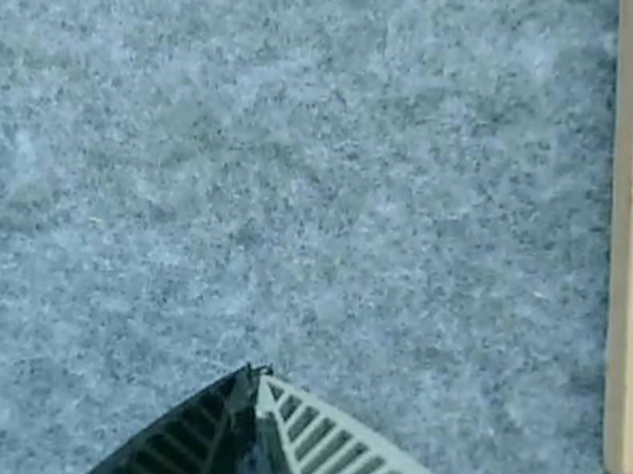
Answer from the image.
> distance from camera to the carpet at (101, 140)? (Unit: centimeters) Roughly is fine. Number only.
14
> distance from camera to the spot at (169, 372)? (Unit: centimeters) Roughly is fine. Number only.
13
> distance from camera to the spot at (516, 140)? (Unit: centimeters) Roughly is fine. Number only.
14
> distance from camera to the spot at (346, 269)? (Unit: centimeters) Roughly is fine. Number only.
13
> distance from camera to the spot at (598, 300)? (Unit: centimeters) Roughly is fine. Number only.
13
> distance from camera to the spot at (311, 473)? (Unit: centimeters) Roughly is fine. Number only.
10
